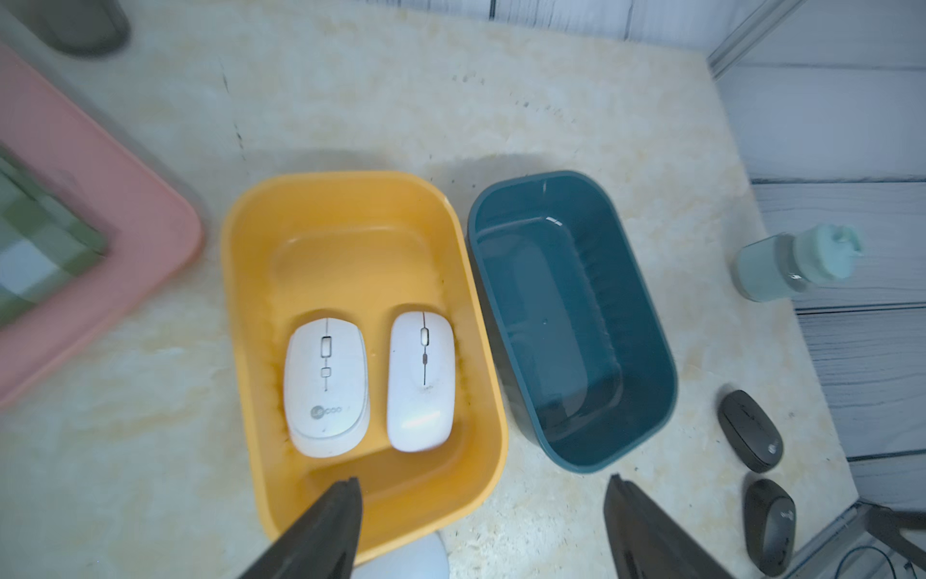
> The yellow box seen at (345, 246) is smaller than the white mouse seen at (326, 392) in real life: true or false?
False
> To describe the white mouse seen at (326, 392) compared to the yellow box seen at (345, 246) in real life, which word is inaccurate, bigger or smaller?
Bigger
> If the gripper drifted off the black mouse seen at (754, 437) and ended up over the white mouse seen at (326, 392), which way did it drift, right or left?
Left
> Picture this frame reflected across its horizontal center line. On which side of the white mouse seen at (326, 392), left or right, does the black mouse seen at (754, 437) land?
Right
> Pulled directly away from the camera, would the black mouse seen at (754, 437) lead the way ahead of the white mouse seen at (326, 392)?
Yes
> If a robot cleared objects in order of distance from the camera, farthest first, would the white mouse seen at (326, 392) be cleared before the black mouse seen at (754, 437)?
No
